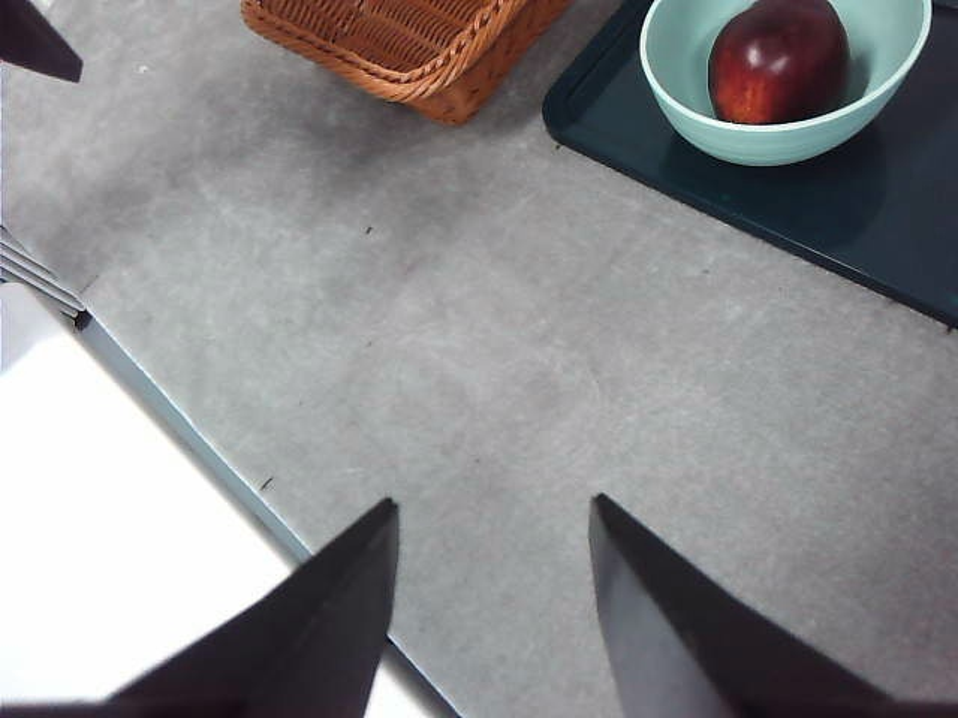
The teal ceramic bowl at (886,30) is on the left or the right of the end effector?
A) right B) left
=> A)
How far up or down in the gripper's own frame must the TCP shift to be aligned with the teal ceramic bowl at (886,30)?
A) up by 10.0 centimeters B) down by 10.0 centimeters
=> A)
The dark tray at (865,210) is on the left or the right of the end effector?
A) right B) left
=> A)
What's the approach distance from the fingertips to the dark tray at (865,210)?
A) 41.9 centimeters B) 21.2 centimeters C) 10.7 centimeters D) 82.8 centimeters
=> B)
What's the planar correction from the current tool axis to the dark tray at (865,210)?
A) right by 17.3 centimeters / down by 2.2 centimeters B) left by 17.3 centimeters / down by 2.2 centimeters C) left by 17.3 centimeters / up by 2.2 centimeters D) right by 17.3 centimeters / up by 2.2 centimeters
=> D)
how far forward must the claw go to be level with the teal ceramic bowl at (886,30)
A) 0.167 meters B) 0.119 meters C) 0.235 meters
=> C)
